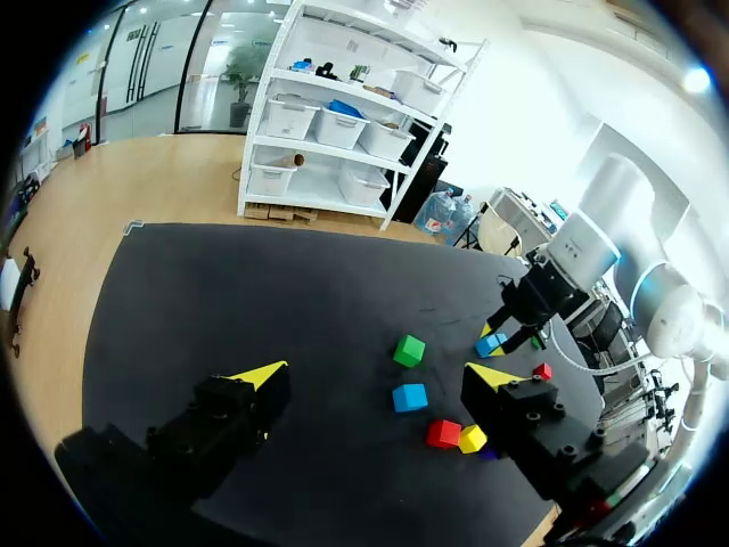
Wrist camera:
Prompt: For this image, is pixel (395, 98) less than 80 in away from the camera? True or false?
Response: True

Prompt: Report the depth value at pixel (280, 234).
Response: 15.3 in or so.

Prompt: Tell me by how much pixel (191, 152) is farther from the camera than pixel (419, 286).
Response: Around 46.3 in, I think.

Prompt: depth from camera for pixel (398, 109)
Response: Around 46.1 in.

